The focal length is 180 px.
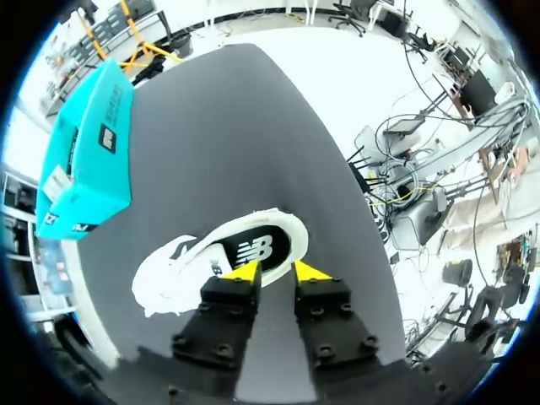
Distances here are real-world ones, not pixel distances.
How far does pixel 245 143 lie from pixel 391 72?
2449 mm

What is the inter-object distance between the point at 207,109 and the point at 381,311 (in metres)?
0.54

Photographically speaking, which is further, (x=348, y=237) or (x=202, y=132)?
(x=202, y=132)

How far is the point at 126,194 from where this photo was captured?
0.26 m

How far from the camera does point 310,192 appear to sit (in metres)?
0.29

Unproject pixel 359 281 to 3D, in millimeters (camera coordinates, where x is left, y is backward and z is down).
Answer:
(-148, -258, 143)

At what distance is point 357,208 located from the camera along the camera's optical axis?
0.933ft

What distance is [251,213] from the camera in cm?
27.5

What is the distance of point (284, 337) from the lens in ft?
0.76

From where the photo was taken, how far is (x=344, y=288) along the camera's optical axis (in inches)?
2.95

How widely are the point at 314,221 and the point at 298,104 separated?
23.6cm

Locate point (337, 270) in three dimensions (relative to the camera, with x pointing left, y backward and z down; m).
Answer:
(-0.105, -0.261, 0.118)

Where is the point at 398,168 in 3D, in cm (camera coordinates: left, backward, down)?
(-76.8, -88.9, -18.6)

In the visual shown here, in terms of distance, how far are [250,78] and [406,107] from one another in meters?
1.89

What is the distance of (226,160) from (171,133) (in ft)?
0.48

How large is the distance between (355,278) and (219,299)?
0.864ft

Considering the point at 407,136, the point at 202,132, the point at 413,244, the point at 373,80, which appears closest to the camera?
the point at 202,132

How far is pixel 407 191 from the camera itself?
2.818ft

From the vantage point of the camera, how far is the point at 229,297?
0.07m

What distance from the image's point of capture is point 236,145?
30.0 centimetres

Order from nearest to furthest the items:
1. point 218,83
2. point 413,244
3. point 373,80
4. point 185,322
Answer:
point 185,322, point 218,83, point 413,244, point 373,80

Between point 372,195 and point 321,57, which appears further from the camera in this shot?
point 321,57

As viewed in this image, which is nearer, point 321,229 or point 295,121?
point 321,229
